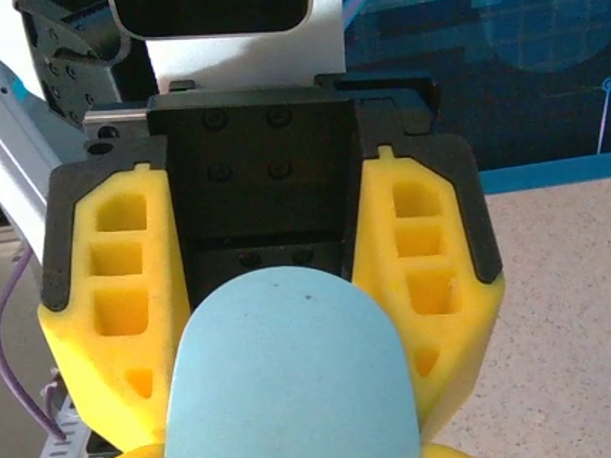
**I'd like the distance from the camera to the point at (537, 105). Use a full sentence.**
The range from the camera to the point at (537, 105) is 74.0 cm.

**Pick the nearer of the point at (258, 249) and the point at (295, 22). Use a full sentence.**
In the depth comparison of the point at (258, 249) and the point at (295, 22), the closer one is the point at (295, 22).

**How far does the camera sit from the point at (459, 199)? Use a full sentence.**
The point at (459, 199) has a depth from the camera of 12.5 cm.

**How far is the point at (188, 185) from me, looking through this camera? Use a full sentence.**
Relative to the camera, the point at (188, 185) sits at a depth of 15.2 cm.

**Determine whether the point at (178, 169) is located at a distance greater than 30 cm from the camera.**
No.

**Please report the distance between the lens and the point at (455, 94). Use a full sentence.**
The distance from the camera to the point at (455, 94) is 73.2 cm.

